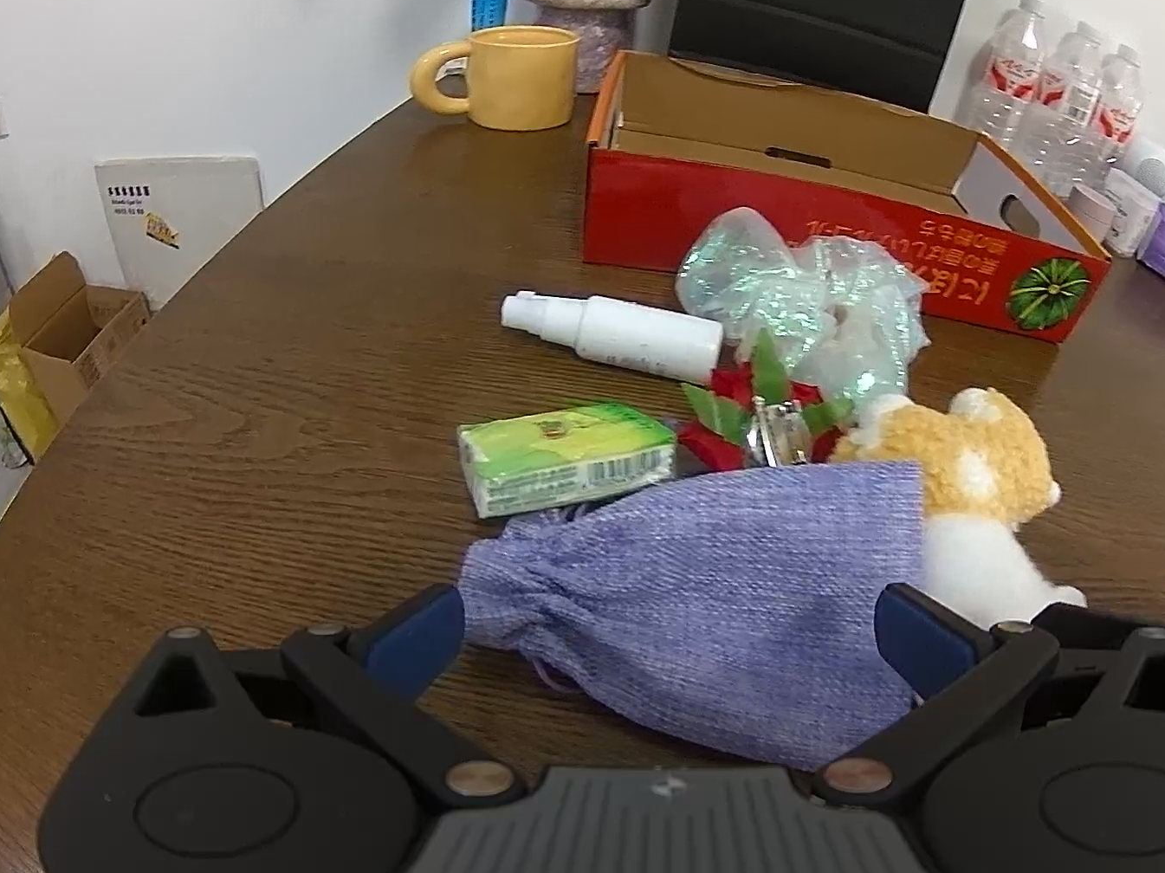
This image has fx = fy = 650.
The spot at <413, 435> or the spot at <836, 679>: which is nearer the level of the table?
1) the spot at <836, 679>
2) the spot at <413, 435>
2
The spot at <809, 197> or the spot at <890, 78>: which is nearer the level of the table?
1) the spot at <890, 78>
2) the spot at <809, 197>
2
